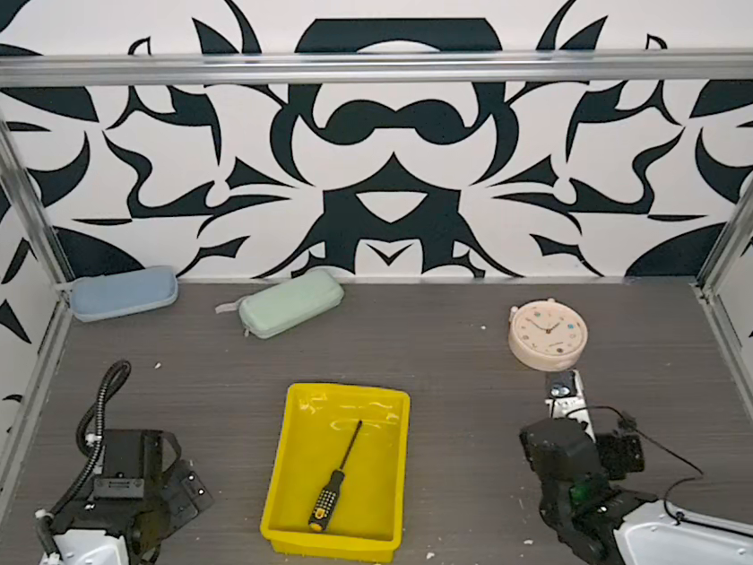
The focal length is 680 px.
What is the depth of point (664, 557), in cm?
60.4
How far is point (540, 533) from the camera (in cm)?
93.1
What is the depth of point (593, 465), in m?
0.706
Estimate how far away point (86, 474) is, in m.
0.683
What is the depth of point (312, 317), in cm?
117.5
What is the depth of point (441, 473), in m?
0.932
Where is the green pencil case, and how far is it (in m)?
(272, 311), 1.167 m
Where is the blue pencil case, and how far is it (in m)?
(99, 298), 1.188 m
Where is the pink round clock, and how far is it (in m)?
(546, 334), 1.123 m
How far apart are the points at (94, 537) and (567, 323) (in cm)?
82.6
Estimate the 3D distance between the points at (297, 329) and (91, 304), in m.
0.359
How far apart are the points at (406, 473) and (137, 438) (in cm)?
37.9
